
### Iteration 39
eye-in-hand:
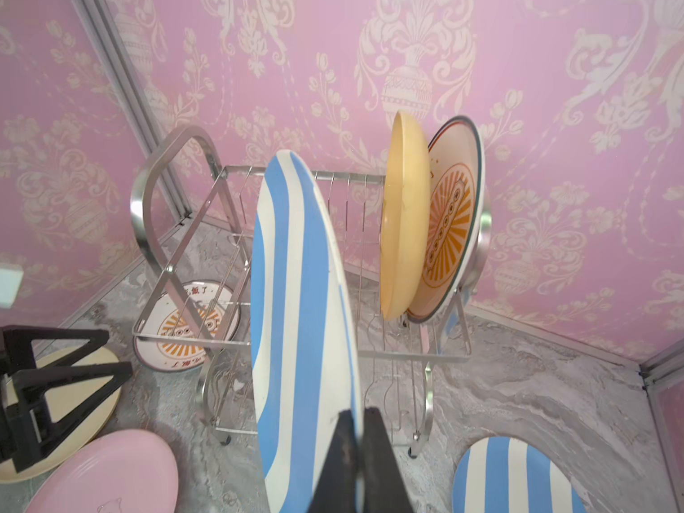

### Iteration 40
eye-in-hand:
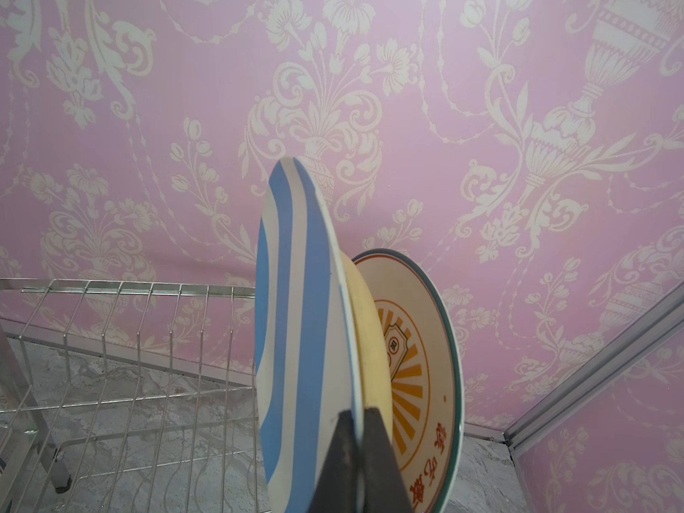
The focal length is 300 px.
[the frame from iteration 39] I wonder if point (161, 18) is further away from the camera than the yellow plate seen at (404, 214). yes
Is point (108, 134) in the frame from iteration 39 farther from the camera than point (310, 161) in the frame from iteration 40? yes
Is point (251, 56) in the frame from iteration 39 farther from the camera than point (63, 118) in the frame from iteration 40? yes
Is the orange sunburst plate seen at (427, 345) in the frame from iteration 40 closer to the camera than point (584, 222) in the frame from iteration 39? yes
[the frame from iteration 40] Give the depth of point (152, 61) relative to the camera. about 0.34 metres
